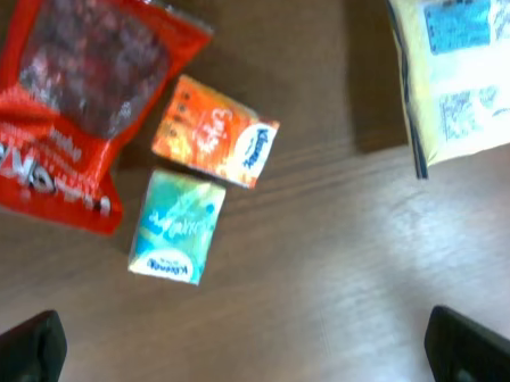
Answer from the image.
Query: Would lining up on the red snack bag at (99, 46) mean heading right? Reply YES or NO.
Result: NO
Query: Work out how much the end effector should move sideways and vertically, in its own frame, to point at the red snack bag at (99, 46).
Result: It's 8.6 centimetres to the left and 5.8 centimetres up.
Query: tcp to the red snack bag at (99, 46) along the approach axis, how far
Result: The red snack bag at (99, 46): 16.0 centimetres.
